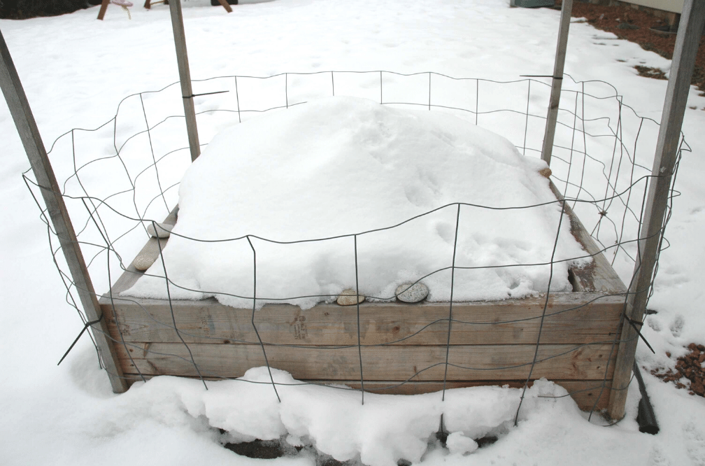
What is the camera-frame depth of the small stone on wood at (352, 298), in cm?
128.2
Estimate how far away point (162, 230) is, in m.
1.706
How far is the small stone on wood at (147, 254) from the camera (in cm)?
154.9
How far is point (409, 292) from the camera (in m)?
1.278
